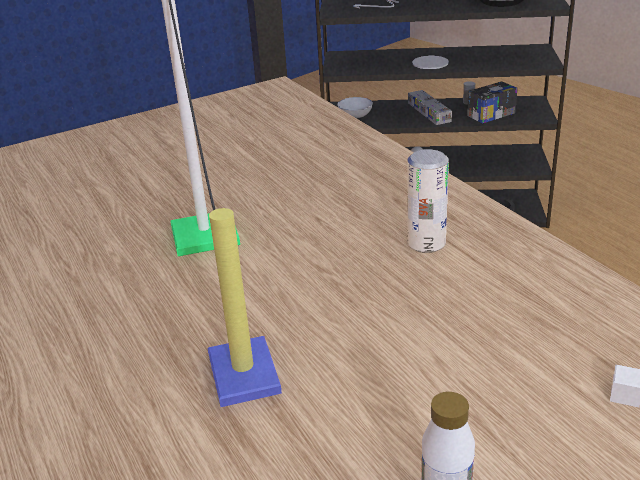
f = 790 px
1. Along the viewing direction, how far away is the bottle at (448, 440) in millimeters?
Roughly 630 mm from the viewpoint.
2. Camera-to-spot at (599, 186) range in millimeters?
About 2546 mm from the camera.
3. From the camera, how far is the can at (427, 200) in millimeters?
Looks like 1022 mm.
4. In this picture, how far from the camera is the spot at (508, 277) in millimeters?
Looks like 1010 mm.
5. What's the camera's distance to the spot at (443, 208) in millimeters?
It's 1038 mm away.
6. Is it the case that the spot at (143, 137) is closer to the camera than the spot at (382, 419)? Write 1 for yes and 0 for no.
0
7. Distance between the can at (427, 200) and the bottle at (448, 440) please
Report lengths in millimeters.
Somewhere around 447 mm.
